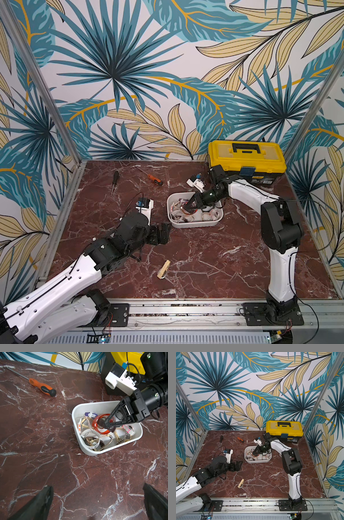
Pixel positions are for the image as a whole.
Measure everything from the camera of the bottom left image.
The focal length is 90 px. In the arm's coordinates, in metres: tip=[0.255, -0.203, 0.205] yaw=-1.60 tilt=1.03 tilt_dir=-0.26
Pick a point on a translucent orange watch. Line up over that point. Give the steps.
Translucent orange watch: pixel (95, 422)
Going straight down, the gripper lands at: (72, 491)
Offset right in the picture ≈ 0.044 m
Offset up in the picture ≈ 0.181 m
Picture right, in the arm's axes = (cos(yaw), sin(yaw)) = (cos(-1.60), sin(-1.60)) = (-0.029, -1.000)
Picture up, in the arm's axes = (-sin(yaw), cos(yaw)) = (1.000, -0.029)
Move = offset right * picture right + offset up * picture up = 0.044 * (-0.029, -1.000) + 0.181 * (1.000, -0.029) = (0.180, -0.049) m
New position = tip + move = (0.255, -0.203) + (0.180, -0.049) = (0.435, -0.252) m
Distance to move = sqrt(0.180^2 + (-0.049)^2) = 0.187 m
Lined up to begin with (within 0.02 m)? 0.187 >= 0.02, so no
